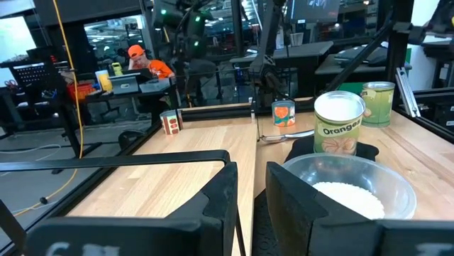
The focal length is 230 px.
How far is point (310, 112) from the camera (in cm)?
72.9
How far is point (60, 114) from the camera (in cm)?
279.0
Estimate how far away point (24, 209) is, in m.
2.044
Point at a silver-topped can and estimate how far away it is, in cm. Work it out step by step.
Location: (339, 106)
Edge pixels: (336, 153), (340, 91)
Size in pixels = √((340 - 336)² + (153 - 91)²) = 62 px
Real size ≈ 9.5 cm
Distance from the camera = focal length · real size / size in pixels = 230 · 9.5 / 62 = 35.2 cm
